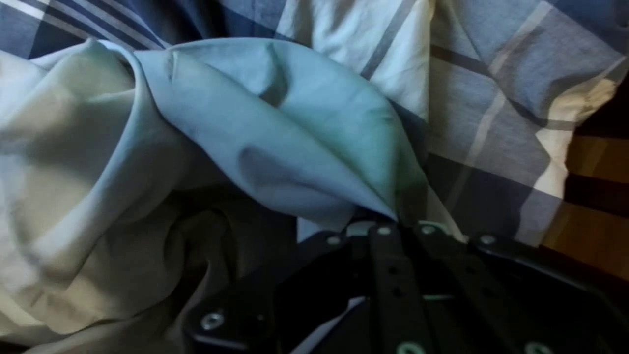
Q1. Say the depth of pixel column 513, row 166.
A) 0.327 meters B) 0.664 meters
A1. A

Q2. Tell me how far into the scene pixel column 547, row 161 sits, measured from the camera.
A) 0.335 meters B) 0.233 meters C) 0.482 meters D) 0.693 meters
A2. A

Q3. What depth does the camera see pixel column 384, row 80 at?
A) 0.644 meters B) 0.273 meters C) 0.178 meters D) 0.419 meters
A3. B

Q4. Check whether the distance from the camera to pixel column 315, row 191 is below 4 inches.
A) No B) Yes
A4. A

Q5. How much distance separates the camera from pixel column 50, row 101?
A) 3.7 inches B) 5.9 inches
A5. B

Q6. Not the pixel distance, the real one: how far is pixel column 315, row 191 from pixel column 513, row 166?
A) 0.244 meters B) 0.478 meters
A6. A

